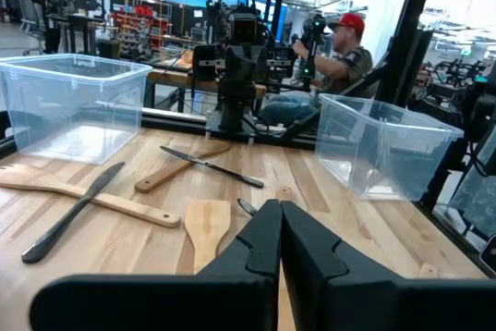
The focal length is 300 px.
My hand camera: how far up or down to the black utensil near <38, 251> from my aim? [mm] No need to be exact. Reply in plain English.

Moving 117mm down aligns it.

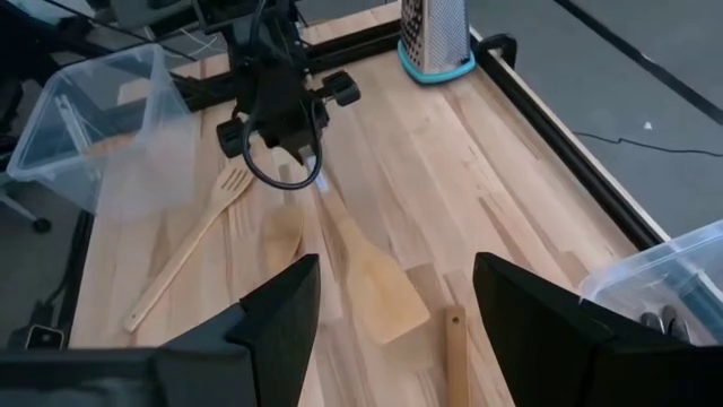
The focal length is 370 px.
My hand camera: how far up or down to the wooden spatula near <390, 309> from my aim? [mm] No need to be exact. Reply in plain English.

Moving 218mm down aligns it.

